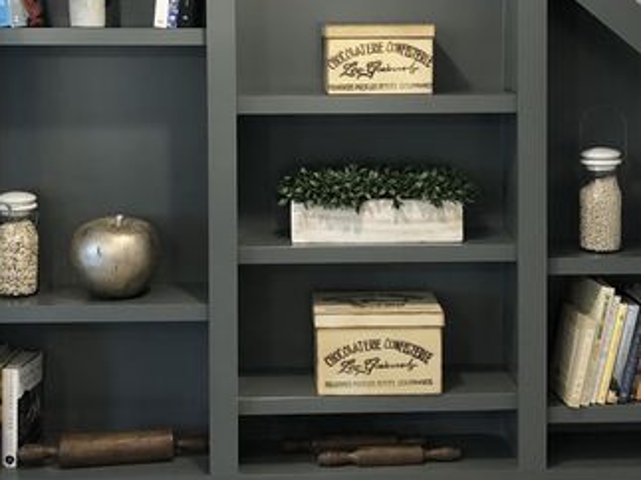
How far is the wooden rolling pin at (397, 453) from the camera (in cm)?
252.5
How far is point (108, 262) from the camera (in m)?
2.49
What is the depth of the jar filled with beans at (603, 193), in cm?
254.5
